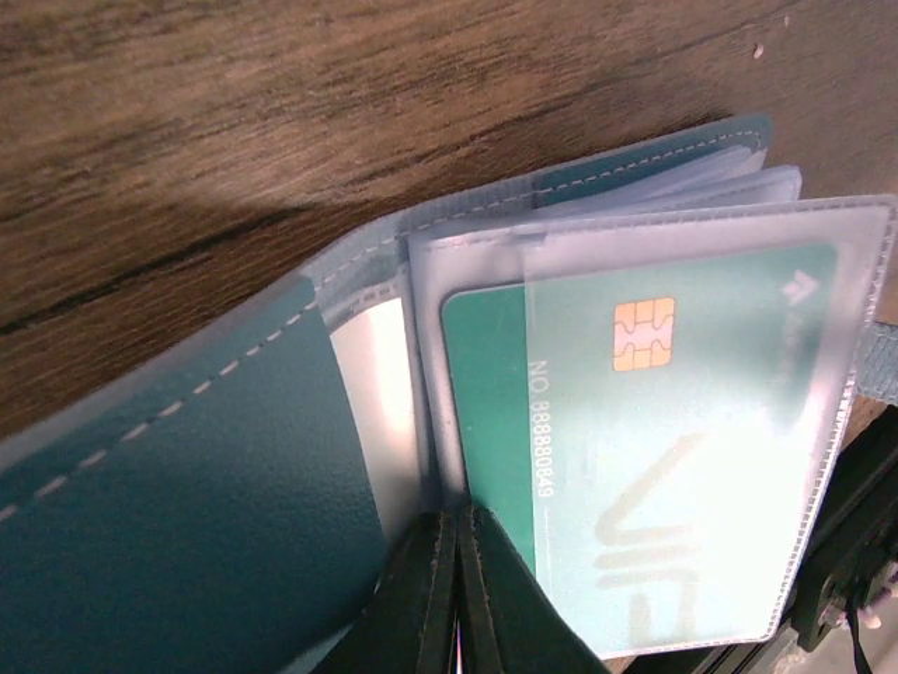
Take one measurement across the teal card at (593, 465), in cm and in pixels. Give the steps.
Physical size ≈ 5.6 cm
Edge pixels: (469, 482), (814, 437)
Size in pixels = √((814 − 469)² + (482 − 437)²) = 348 px
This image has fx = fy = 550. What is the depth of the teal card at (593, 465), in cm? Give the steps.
Depth = focal length × physical size / size in pixels = 550 × 5.6 / 348 = 8.9 cm
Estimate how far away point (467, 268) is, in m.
0.072
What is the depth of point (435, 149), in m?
0.073
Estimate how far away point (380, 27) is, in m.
0.063
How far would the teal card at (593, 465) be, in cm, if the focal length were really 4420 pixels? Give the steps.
Depth = focal length × physical size / size in pixels = 4420 × 5.6 / 348 = 71.1 cm
